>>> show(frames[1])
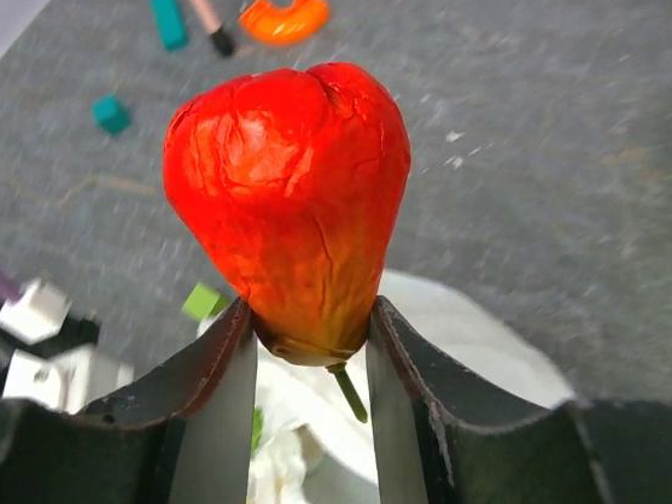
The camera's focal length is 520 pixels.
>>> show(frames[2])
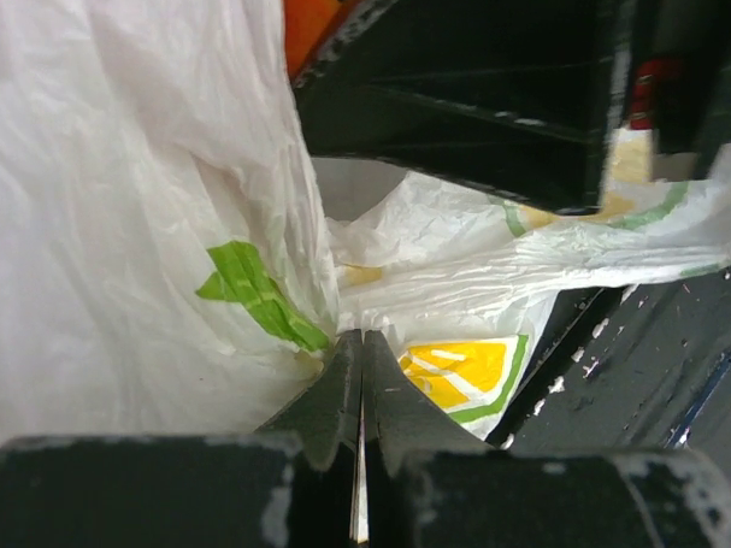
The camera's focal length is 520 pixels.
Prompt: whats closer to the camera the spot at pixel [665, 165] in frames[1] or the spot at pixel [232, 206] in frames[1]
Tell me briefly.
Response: The spot at pixel [232, 206] in frames[1] is nearer the lens.

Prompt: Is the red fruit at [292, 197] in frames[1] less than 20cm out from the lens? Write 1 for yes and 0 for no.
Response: 1

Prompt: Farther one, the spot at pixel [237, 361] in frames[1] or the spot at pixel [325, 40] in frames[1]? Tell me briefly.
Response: The spot at pixel [325, 40] in frames[1] is more distant.

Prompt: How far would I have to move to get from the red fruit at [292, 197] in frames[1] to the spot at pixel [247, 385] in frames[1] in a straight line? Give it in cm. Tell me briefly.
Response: I get 4.4cm.

